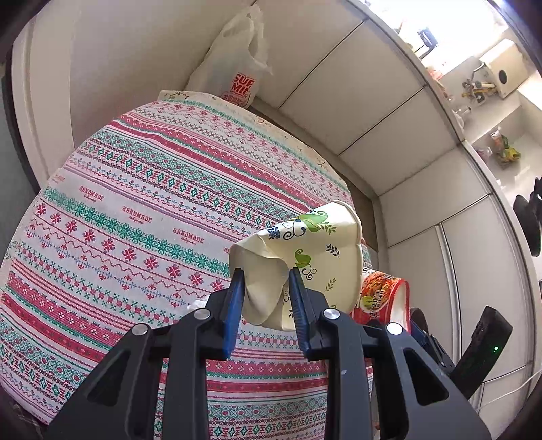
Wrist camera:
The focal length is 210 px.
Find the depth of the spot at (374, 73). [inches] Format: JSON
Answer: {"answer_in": 25.3}
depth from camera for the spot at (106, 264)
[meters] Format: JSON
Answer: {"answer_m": 0.178}
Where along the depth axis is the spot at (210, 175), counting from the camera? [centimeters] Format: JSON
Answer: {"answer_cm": 31.1}
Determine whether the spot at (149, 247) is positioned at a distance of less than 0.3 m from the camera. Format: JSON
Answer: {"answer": true}
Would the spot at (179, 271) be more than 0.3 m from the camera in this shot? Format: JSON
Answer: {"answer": false}
